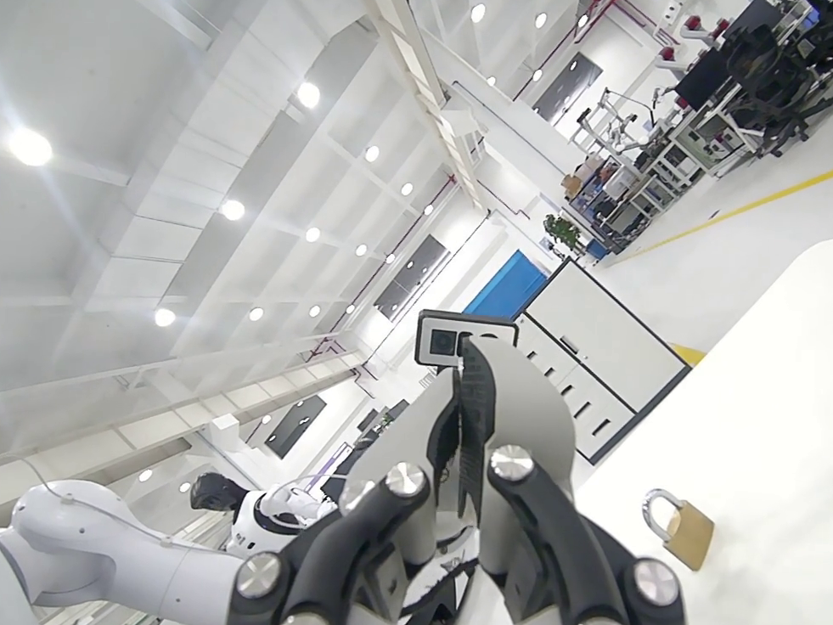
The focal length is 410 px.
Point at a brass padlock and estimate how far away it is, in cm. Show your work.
Pixel: (680, 531)
Edges: (663, 544), (693, 506)
Span in pixels = sqrt((693 - 663)^2 + (544 - 506)^2) = 48 px
Physical span: about 4.1 cm
Distance from the camera = focal length * physical span / span in pixels = 410 * 4.1 / 48 = 35.0 cm
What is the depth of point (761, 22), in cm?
314.5
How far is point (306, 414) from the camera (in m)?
6.218
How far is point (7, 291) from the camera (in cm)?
291.5
